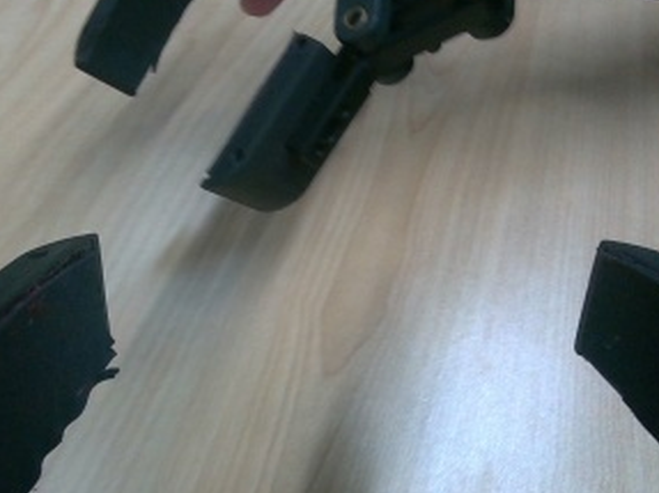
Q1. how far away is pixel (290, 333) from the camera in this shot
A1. 18.5 cm from the camera.

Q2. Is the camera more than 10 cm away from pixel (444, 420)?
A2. yes

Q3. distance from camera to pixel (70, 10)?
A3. It's about 27.0 cm away.

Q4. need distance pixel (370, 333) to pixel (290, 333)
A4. Around 3.0 cm, point to point.

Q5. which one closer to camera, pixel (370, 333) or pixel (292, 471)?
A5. Pixel (292, 471) is nearer.

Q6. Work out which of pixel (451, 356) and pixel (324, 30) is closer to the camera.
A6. Pixel (451, 356), by the look of it.

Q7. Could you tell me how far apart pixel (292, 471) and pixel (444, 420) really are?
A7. About 5.4 cm, straight-line.

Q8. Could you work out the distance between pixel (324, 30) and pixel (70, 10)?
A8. Just about 14.5 cm.

